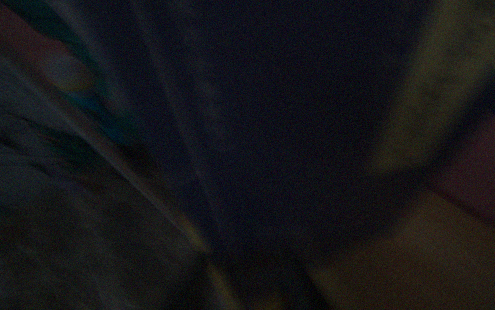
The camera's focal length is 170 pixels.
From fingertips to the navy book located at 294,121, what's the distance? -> 7.5 centimetres
